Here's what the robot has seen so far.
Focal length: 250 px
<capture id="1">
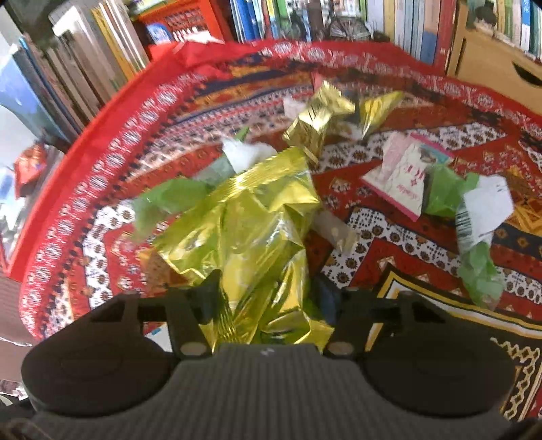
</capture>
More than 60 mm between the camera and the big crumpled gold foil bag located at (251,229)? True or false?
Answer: True
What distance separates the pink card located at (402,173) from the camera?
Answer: I'd say 183 mm.
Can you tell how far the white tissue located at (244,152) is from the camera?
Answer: 199 mm from the camera.
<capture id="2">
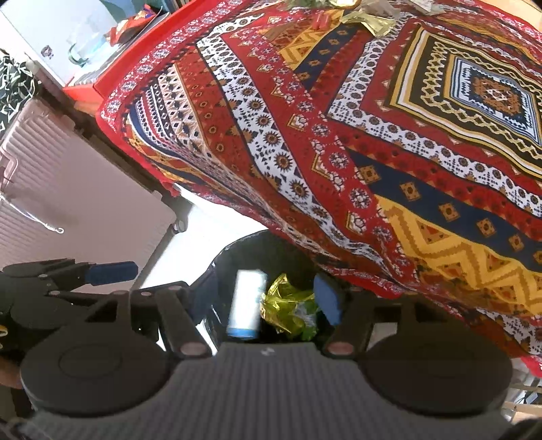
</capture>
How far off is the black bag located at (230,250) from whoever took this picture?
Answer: It's roughly 479 mm from the lens.
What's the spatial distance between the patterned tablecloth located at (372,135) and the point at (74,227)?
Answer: They're about 777 mm apart.
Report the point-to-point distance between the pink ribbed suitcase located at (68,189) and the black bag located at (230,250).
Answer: Around 499 mm.
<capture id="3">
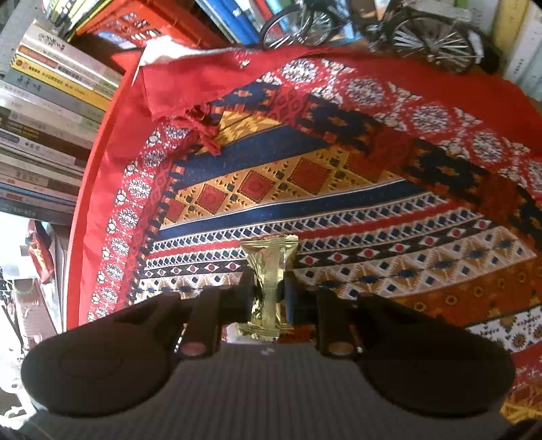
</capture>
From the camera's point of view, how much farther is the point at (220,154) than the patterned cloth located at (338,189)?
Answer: Just about 41 mm.
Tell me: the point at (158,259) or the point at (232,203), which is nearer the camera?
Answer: Should be the point at (232,203).
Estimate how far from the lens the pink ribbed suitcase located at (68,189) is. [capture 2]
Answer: Roughly 528 mm.
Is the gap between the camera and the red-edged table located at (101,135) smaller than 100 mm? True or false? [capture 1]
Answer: False
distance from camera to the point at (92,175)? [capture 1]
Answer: Depth: 284 mm.
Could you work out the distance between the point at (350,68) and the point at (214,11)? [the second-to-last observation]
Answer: Straight line: 334 mm.
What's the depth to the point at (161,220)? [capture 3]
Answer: I'd estimate 241 mm.
